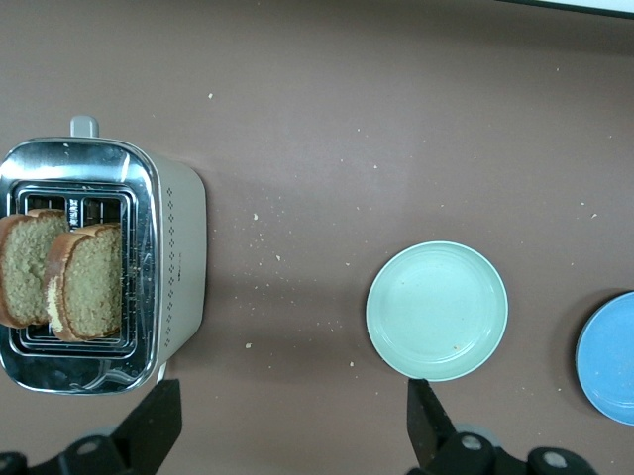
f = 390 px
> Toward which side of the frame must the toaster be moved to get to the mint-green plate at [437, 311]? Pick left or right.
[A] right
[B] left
A
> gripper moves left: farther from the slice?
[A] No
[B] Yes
A
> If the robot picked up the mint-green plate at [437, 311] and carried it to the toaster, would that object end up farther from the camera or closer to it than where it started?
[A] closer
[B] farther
A
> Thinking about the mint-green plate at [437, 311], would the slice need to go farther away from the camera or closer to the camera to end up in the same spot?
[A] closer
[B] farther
B
